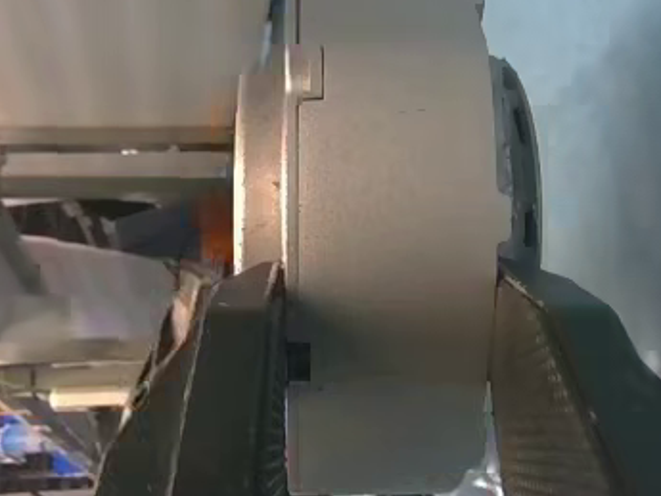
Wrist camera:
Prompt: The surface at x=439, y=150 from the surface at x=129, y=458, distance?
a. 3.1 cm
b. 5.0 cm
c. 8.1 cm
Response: b

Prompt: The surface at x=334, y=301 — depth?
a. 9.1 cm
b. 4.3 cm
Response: a

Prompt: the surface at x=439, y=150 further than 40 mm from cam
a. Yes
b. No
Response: a

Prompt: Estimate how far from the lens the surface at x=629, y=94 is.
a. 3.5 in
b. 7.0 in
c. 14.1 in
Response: b

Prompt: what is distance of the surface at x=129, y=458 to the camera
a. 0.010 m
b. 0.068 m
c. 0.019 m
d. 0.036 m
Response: b

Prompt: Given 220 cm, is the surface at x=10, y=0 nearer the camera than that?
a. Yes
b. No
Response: a

